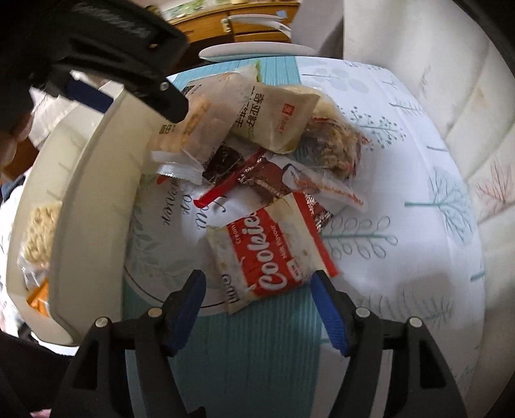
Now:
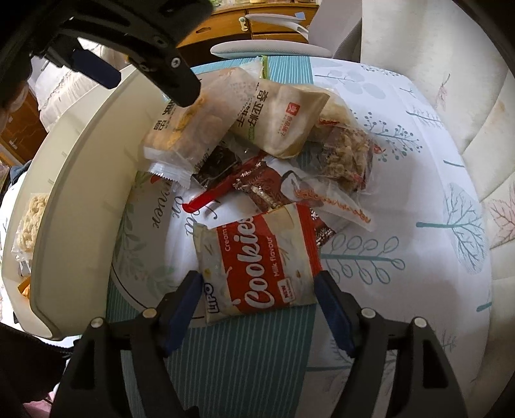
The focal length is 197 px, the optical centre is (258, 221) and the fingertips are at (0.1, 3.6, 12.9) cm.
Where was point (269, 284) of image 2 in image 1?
[280, 266]
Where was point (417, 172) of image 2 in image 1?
[402, 158]
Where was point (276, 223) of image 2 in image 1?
[278, 213]
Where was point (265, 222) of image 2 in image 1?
[268, 214]
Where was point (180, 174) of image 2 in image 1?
[191, 172]
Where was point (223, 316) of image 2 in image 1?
[242, 303]
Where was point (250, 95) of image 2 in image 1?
[247, 98]
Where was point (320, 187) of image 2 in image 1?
[317, 177]
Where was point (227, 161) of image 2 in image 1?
[231, 159]
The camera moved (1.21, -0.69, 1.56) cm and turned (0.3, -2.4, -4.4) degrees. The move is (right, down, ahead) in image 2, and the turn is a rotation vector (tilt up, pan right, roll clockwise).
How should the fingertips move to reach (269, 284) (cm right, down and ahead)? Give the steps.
Same point in image 1: (280, 266)
Lens distortion: small
Corrected for the turn = (280, 266) rotated by (-0.3, 2.4, 4.4) degrees = (285, 269)
Disparity in x = 285 - 269 = 16 px
Pixels from centre = 285 - 258 = 27 px
Depth = (focal length × move right - pixels from centre × move ahead) / disparity = (197 × 1.21 - 27 × 1.56) / 16 = (238.37 - 42.12) / 16 = 196.25 / 16 = 12.3 cm
Right of the camera = (x - centre x) × depth / focal length = (269 - 258) × 12.3 / 197 = 0.7 cm
Down from the camera = (y - centre y) × depth / focal length = (284 - 221) × 12.3 / 197 = 3.9 cm
Offset = (right, down, depth) - fingertips = (0.7, 3.9, 12.3) - (0.1, 3.6, 12.9) = (0.6, 0.3, -0.6) cm
Between the fingers? yes
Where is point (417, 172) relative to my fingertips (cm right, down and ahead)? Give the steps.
Same point in image 1: (402, 158)
Lens distortion: too large to triangulate
Estimated depth ≈ 14.7 cm
Right of the camera ≈ 16.2 cm
Down from the camera ≈ -5.0 cm
Offset = (right, down, depth) - fingertips = (16.2, -5.0, 14.7) - (0.1, 3.6, 12.9) = (16.1, -8.6, 1.8) cm
Between the fingers? no
